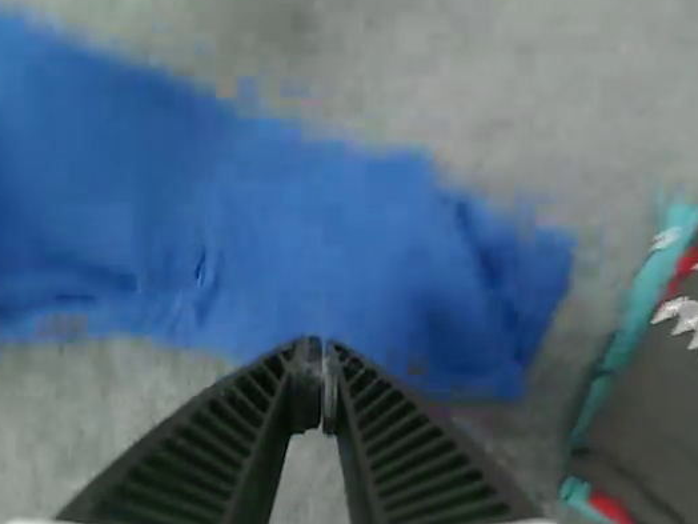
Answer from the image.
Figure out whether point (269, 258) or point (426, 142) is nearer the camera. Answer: Point (269, 258).
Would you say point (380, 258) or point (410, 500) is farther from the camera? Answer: Point (380, 258).
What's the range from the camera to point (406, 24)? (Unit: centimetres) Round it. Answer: 32 cm.
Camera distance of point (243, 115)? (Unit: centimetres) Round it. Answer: 28 cm.
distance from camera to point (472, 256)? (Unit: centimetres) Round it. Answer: 27 cm.
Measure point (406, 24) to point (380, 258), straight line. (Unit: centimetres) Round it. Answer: 14 cm.
